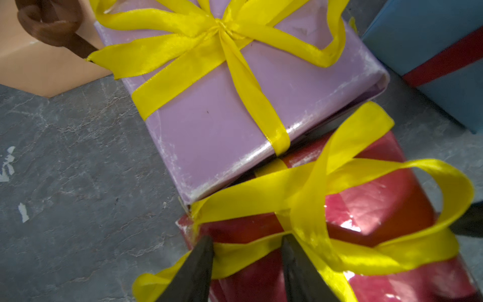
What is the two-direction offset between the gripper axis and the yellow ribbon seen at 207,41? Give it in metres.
In the end effector's frame, pointing the fingers straight at the yellow ribbon seen at 207,41 calls for a shift of 0.021 metres to the left and 0.096 metres up.

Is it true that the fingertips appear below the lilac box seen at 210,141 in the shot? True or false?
True.

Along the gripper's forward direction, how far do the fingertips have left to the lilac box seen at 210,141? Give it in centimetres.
2.8 centimetres along the approach axis.

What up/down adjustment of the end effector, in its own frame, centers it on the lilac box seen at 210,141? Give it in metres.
In the gripper's frame, the vertical correction needed to align with the lilac box seen at 210,141 is 0.047 metres up.

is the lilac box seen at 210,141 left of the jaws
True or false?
true

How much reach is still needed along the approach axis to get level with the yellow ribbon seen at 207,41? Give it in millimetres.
Looks like 53 millimetres.

